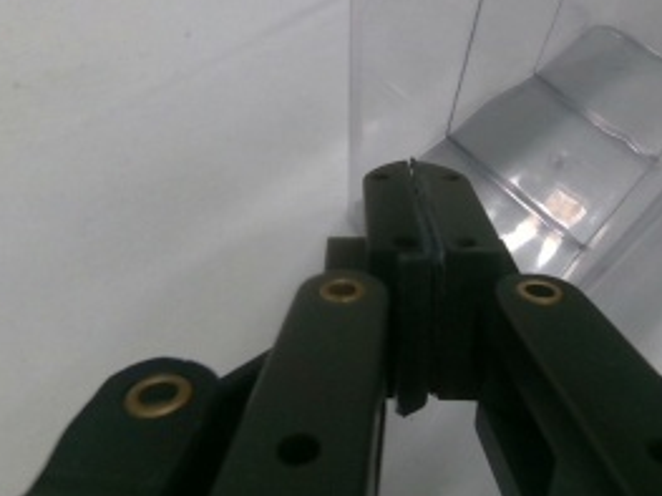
[request] The box at <595, 99> — depth?
1: 14.4 inches
2: 4.7 inches
3: 6.8 inches
4: 9.9 inches
[reply] 3
[request] The point at <1, 31> — depth?
1: 7.5 inches
2: 5.2 inches
[reply] 1
[request] Is it more than 5 inches from the camera to the point at <197, 129>?
1: Yes
2: No
[reply] 1
[request] Quick check: how far is the box at <595, 99> from the point at <315, 270>?
1: 4.3 inches
2: 2.1 inches
3: 0.5 inches
4: 1.0 inches
[reply] 1
[request] please estimate depth for the point at <250, 273>
1: 3.1 inches
2: 5.6 inches
3: 10.0 inches
[reply] 2
